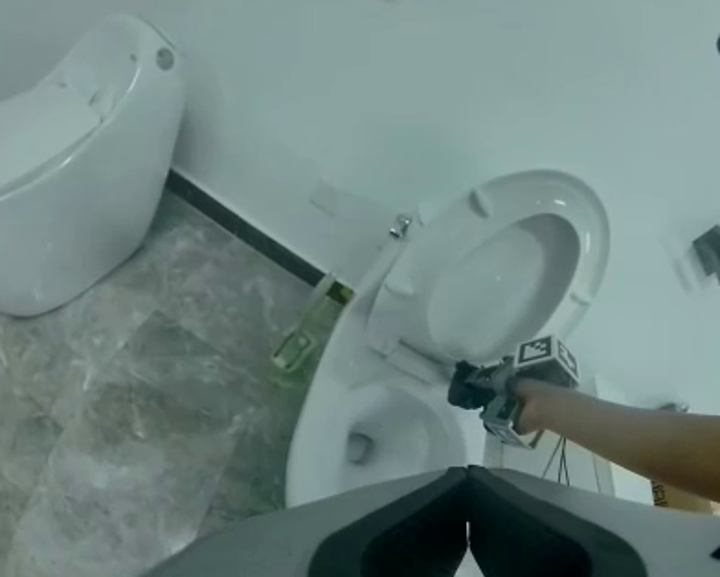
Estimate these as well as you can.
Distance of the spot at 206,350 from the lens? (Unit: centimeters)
~79.0 centimeters
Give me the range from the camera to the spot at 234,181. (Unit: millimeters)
~955 millimeters
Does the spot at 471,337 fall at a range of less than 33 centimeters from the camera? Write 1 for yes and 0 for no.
0
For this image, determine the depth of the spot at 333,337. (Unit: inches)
~20.6 inches
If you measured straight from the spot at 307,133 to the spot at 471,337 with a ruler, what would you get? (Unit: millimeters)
~695 millimeters
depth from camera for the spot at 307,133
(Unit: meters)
~0.773 meters
